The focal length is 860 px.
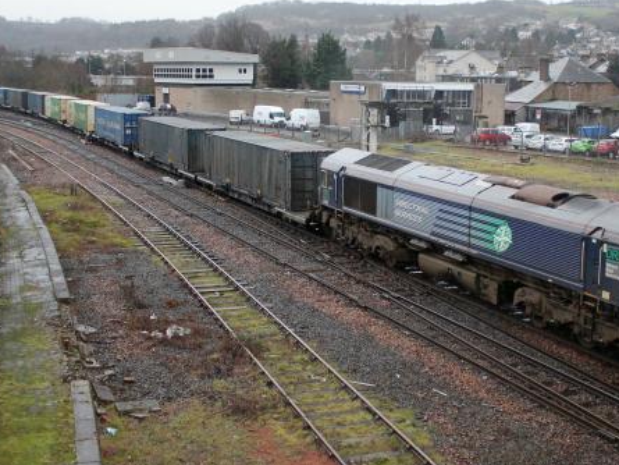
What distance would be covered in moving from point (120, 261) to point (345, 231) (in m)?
6.60

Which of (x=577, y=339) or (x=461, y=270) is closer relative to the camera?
(x=577, y=339)

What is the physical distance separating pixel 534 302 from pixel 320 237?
11.5 metres

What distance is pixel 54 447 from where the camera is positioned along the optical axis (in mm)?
12745

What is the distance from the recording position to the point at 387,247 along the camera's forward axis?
77.7 feet

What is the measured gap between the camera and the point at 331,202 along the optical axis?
26.7m

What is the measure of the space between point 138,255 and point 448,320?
11024 millimetres

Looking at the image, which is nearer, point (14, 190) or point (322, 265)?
point (322, 265)

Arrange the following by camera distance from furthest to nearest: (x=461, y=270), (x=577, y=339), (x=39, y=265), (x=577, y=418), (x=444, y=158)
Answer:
(x=444, y=158) > (x=39, y=265) > (x=461, y=270) > (x=577, y=339) > (x=577, y=418)

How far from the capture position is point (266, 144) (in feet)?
104

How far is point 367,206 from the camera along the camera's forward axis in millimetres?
24455

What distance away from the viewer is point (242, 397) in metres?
14.9

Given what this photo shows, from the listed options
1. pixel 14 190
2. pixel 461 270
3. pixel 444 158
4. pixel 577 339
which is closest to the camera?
pixel 577 339

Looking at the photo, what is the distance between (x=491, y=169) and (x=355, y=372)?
3484cm

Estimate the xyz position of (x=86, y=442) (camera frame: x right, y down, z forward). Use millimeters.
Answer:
(-3176, 3006, 12758)

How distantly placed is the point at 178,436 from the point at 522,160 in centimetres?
4288

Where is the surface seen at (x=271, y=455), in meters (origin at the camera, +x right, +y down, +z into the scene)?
(-0.54, 3.23, 12.61)

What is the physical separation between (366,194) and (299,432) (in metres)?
12.0

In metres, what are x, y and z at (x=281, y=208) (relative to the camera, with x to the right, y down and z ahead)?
(-0.93, -0.83, 29.85)

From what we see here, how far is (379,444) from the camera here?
42.3 ft

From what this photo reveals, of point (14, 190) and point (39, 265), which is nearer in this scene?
point (39, 265)

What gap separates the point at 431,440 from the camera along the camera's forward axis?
511 inches

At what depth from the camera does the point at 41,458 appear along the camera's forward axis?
12.4m
